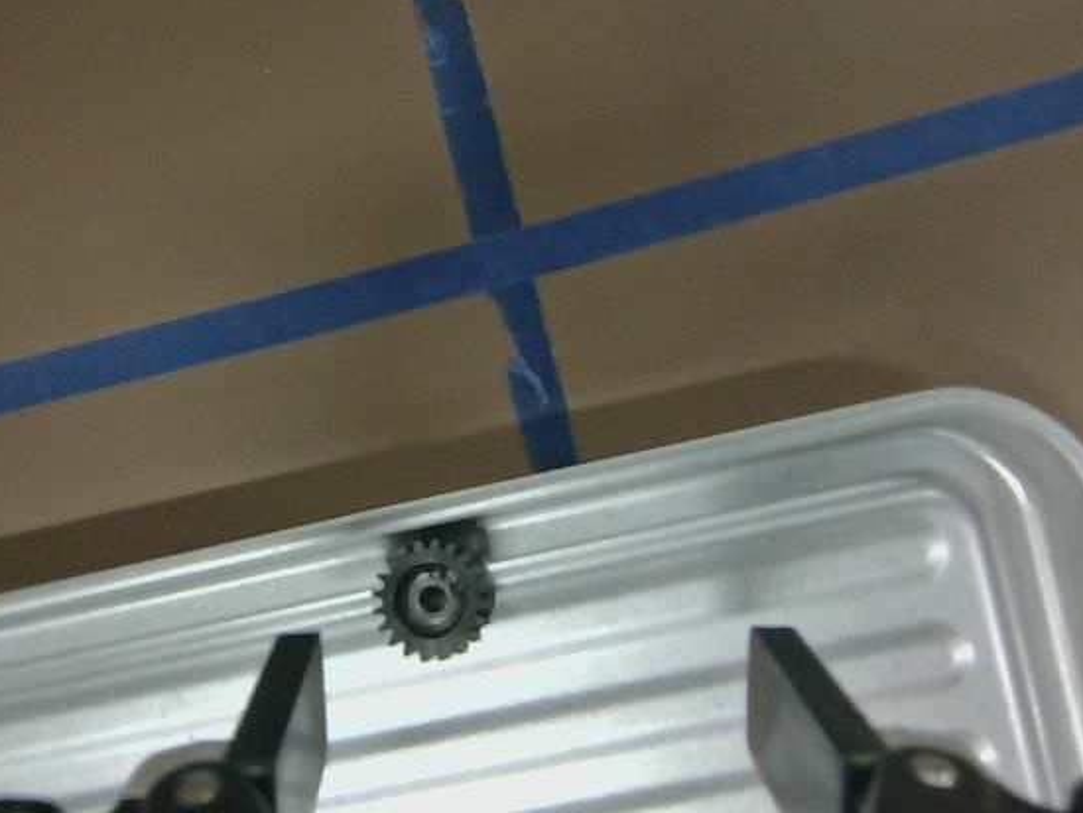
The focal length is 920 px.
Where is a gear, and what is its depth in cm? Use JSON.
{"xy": [436, 595], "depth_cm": 17.1}
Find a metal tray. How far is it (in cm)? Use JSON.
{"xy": [914, 528], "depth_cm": 17.1}
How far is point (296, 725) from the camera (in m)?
0.126
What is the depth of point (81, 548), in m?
0.185
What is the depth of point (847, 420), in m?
0.162
